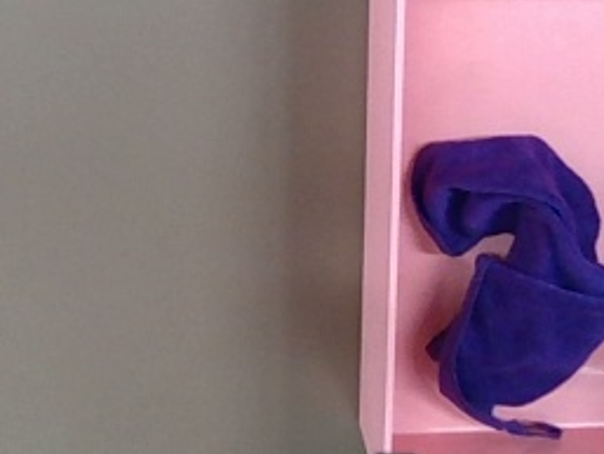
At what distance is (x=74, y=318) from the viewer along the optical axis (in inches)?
22.87

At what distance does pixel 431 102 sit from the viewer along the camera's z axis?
1.897 feet

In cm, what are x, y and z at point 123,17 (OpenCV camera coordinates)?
(-10.8, -12.6, 53.3)

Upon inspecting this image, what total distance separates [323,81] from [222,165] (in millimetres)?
82

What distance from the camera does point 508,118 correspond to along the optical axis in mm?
589

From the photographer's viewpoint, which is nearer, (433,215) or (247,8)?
(247,8)

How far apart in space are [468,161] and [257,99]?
134 mm

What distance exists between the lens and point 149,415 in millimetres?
608

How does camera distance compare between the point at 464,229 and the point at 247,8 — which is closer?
the point at 247,8

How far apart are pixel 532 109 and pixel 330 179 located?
134mm

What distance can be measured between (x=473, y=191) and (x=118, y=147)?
0.218 metres

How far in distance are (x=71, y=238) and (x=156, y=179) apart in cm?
6.6

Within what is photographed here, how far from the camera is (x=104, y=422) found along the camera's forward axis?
604 millimetres

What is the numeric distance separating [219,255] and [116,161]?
0.295 feet

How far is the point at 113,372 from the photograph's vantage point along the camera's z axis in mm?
596

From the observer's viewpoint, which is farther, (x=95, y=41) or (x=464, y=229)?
(x=464, y=229)

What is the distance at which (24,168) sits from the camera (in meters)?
0.549

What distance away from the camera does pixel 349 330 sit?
2.013 ft

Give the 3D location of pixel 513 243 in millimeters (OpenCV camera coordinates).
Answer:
(126, 9, 579)

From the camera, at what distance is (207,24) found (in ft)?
1.782

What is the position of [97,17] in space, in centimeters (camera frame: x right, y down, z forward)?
(-12.3, -12.6, 53.1)
